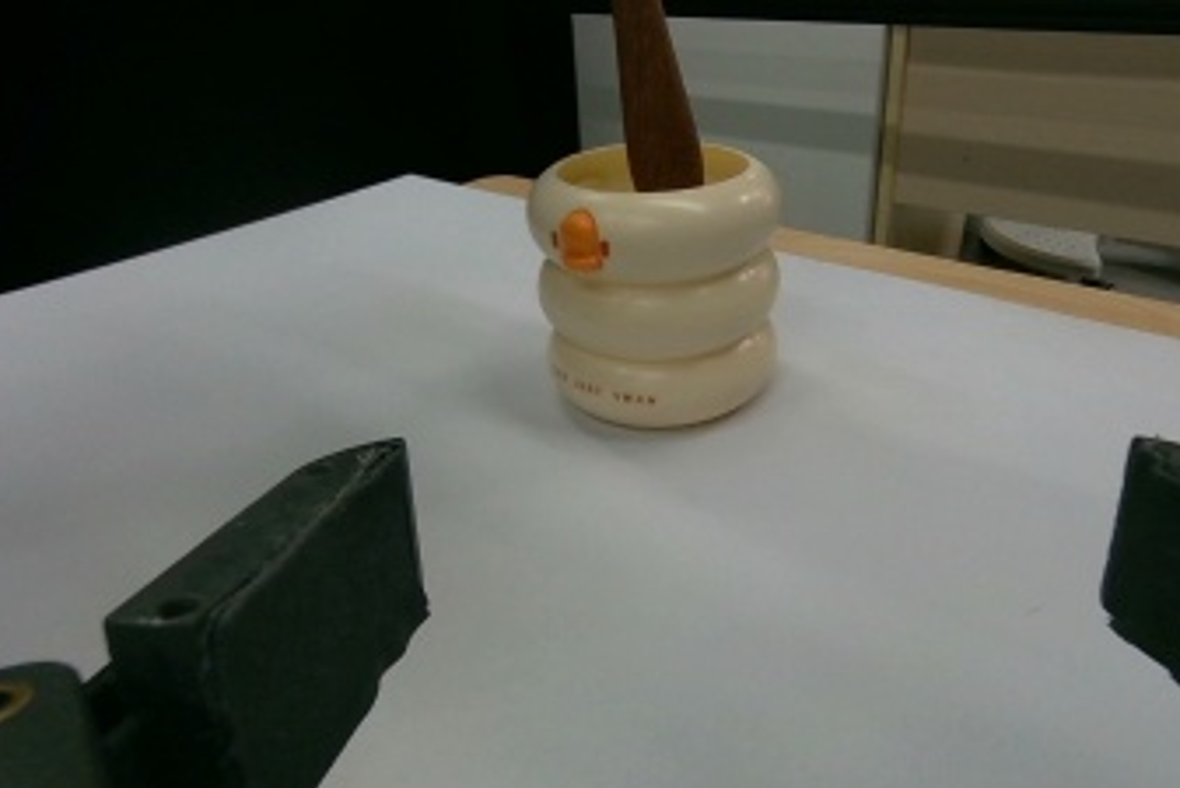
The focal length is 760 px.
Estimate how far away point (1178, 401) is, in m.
0.329
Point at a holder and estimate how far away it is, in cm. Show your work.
Position in the image: (660, 292)
Opposite edges: (540, 285), (775, 285)
Size in the image = 775 - 540 = 235 px
Physical size ≈ 9.5 cm
Depth = focal length · physical size / size in the image = 760 · 9.5 / 235 = 30.7 cm
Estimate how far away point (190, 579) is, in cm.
6.1
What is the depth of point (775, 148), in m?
1.593
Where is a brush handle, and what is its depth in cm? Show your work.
Position in the image: (656, 89)
Opposite edges: (622, 98), (685, 89)
Size in the image = √((685 - 622)² + (98 - 89)²) = 64 px
Physical size ≈ 2.4 cm
Depth = focal length · physical size / size in the image = 760 · 2.4 / 64 = 28.5 cm
